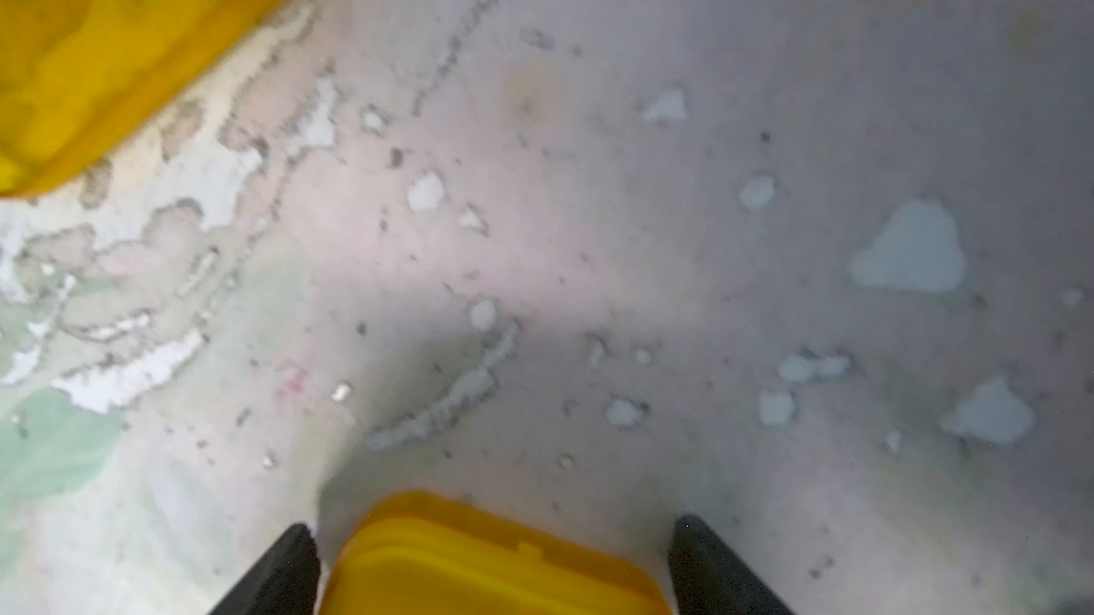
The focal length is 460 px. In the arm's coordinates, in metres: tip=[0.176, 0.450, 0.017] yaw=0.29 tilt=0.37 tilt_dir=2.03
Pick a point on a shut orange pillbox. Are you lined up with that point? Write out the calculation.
Shut orange pillbox: pixel (496, 603)
Spot straight below the gripper: (485, 537)
Error right in the image ≈ 0.002 m
Error up in the image ≈ -0.003 m
Image right, in the arm's axes = (cos(yaw), sin(yaw)) = (cos(0.29), sin(0.29)) = (0.958, 0.286)
Image up, in the arm's axes = (-sin(yaw), cos(yaw)) = (-0.286, 0.958)
Move = error right · image right + error up · image up = 0.002 · (0.958, 0.286) + (-0.003) · (-0.286, 0.958) = (0.003, -0.002) m
New position = tip + move = (0.176, 0.450) + (0.003, -0.002) = (0.179, 0.448) m
Distance to move = √(0.003² + (-0.002)²) = 0.004 m
Lined up (within 0.02 m)? 0.004 < 0.02, so yes
